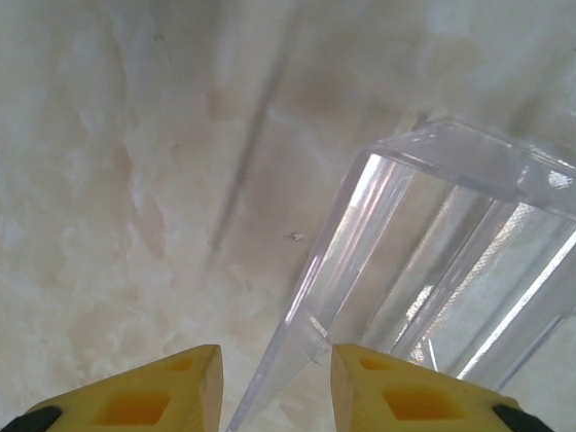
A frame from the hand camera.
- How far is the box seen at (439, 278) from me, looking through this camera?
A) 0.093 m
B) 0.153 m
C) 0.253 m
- B
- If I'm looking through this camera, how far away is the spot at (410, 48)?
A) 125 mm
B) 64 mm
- A
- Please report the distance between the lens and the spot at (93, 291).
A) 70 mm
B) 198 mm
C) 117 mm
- B
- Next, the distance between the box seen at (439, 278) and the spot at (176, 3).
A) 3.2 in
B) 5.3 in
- B
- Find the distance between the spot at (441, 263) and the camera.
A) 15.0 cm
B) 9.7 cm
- A
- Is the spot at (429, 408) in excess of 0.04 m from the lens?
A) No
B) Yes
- B
